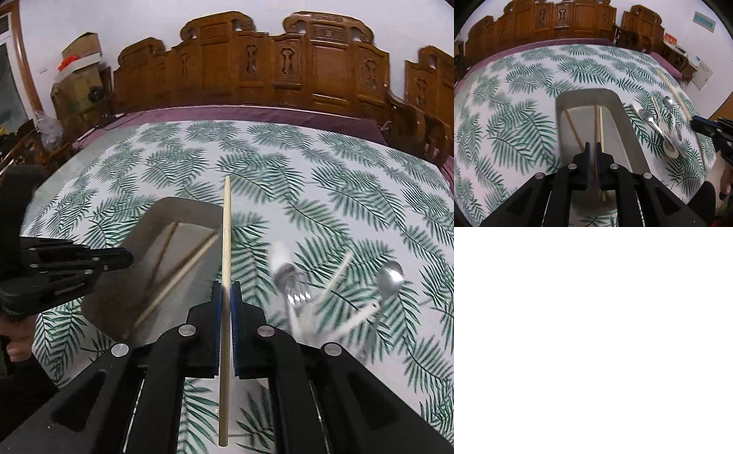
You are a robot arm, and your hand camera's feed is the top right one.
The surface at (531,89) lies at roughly 26.1 centimeters from the camera.
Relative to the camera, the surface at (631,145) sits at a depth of 18.3 centimeters.
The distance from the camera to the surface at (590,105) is 24.7 centimeters.
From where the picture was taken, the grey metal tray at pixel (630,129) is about 18.2 centimeters away.
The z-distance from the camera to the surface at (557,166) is 16.9 centimeters.
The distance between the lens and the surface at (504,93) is 24.1 centimeters.
